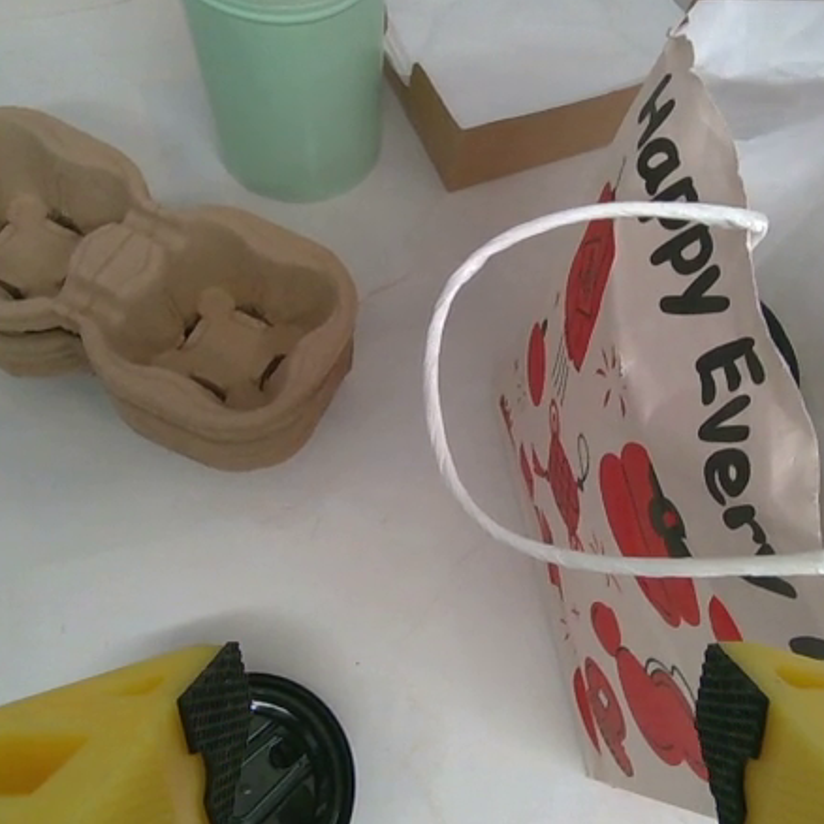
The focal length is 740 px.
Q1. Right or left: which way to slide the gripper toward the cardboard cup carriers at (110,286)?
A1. left

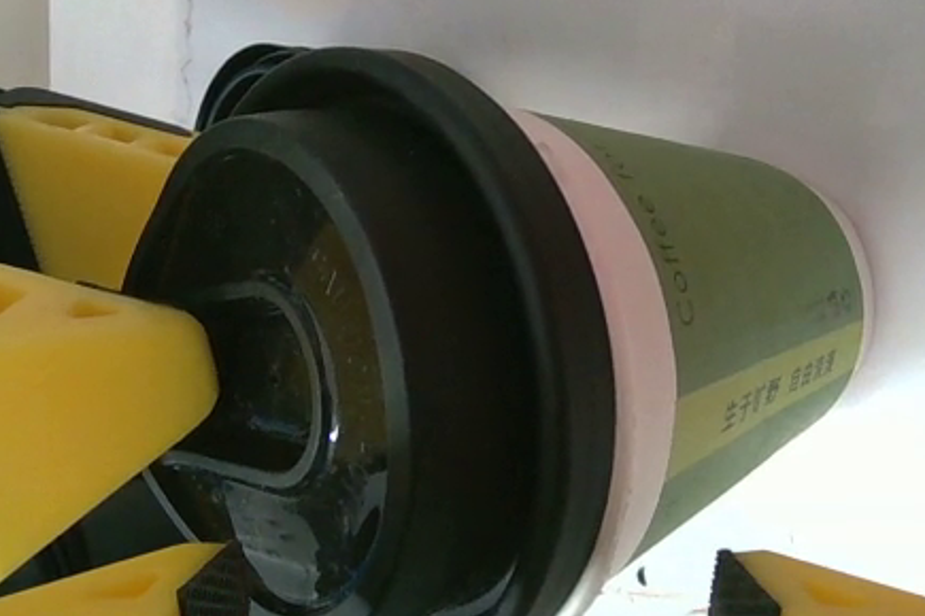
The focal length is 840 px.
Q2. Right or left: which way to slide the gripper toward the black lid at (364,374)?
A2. left

